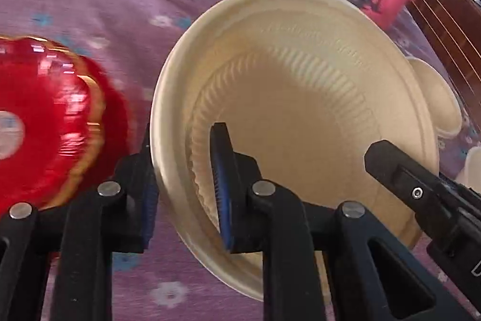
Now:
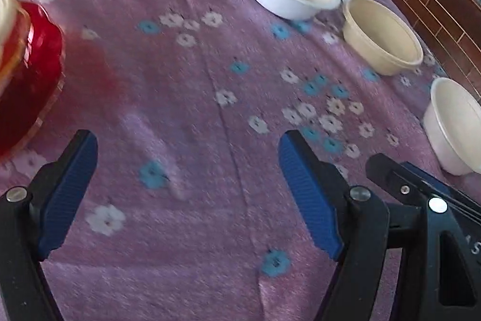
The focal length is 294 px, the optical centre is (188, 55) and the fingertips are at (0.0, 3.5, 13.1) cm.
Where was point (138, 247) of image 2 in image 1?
[198, 317]
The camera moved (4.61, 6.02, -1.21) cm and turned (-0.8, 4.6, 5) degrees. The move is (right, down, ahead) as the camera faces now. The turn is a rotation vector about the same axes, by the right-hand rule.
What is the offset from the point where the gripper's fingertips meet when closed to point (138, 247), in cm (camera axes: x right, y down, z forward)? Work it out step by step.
Match in image 1: (198, 317)
Lens distortion: too large to triangulate
Depth ≈ 16.7 cm
Right of the camera ≈ -3.4 cm
Down from the camera ≈ 13.0 cm
From the fingertips = (right, down, depth) − fingertips = (-3.4, 13.0, 16.7) − (0.0, 3.5, 13.1) = (-3.4, 9.5, 3.6) cm
Between the fingers? no
